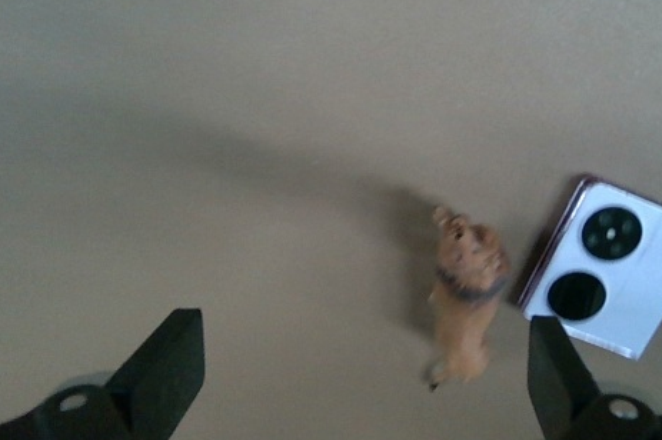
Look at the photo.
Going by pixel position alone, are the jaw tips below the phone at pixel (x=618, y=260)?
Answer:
yes
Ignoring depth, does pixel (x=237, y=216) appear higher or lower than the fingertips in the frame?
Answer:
higher
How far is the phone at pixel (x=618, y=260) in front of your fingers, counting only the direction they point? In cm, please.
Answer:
12.4
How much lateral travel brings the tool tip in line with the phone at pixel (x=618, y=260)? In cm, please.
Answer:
right: 12.3
